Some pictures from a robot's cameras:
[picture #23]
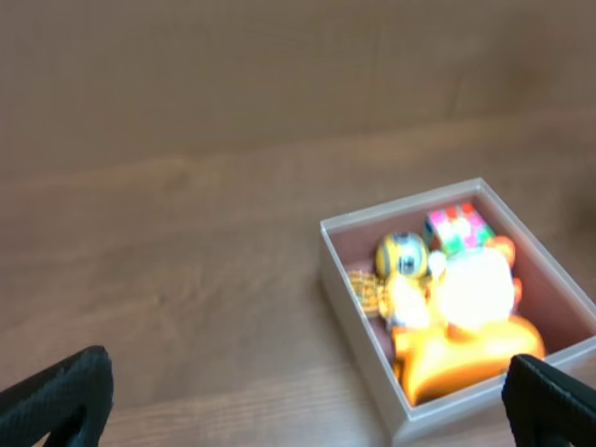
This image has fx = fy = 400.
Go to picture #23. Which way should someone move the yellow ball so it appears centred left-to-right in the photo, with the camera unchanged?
left
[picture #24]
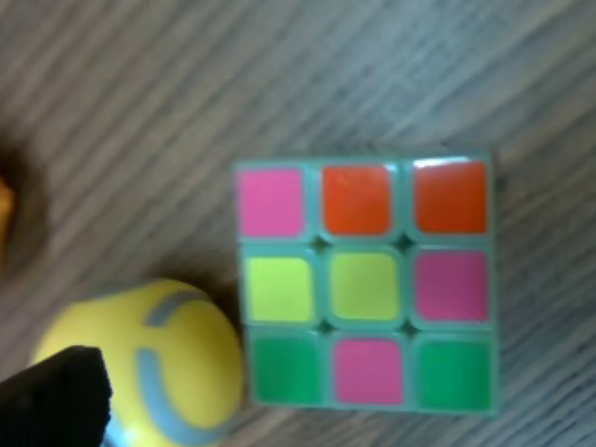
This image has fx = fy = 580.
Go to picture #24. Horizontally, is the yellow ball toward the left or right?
left
